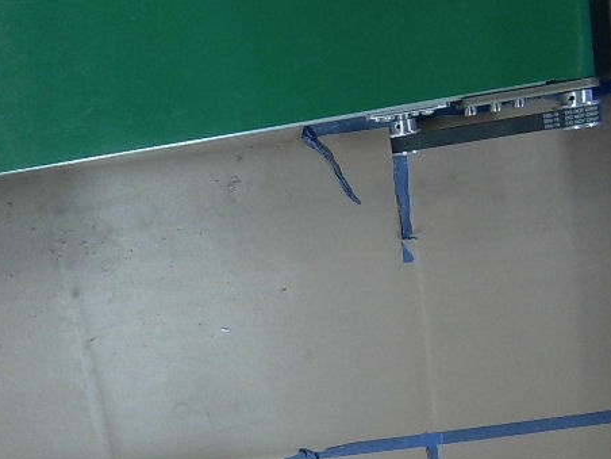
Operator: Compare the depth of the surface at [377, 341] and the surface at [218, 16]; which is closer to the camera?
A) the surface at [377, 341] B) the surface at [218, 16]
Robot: B
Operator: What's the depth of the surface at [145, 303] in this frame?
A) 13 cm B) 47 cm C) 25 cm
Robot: B
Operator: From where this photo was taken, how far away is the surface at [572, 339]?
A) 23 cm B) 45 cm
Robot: B
